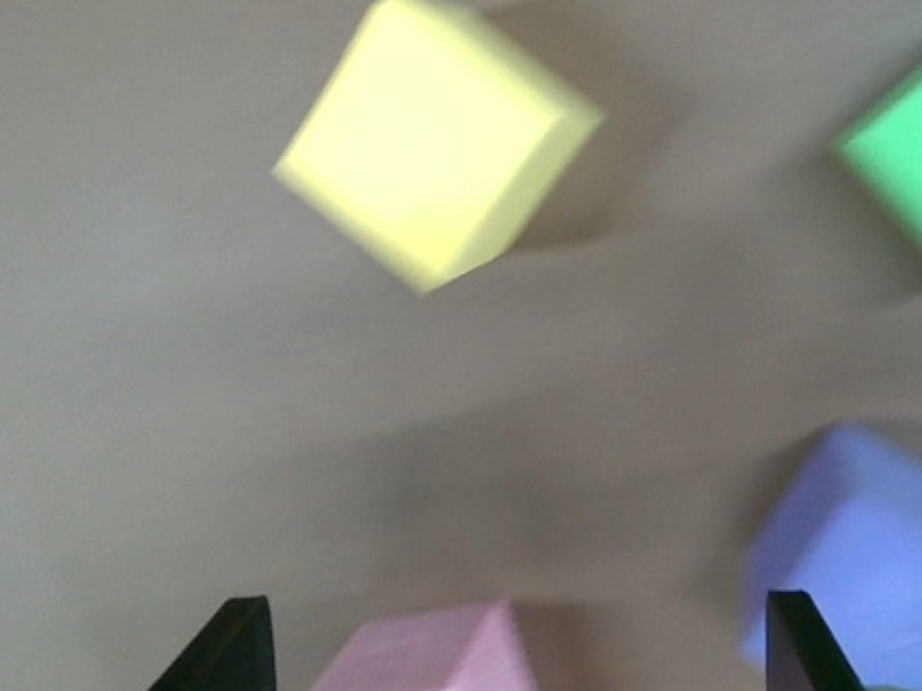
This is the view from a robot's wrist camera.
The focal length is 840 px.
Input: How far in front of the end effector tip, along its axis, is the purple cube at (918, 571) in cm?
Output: About 6.4 cm along the axis.
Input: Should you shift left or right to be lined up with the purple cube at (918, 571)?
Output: It's right for the purple cube at (918, 571).
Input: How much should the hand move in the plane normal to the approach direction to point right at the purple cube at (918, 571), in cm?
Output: Go 10.7 cm to the right and 2.2 cm down.
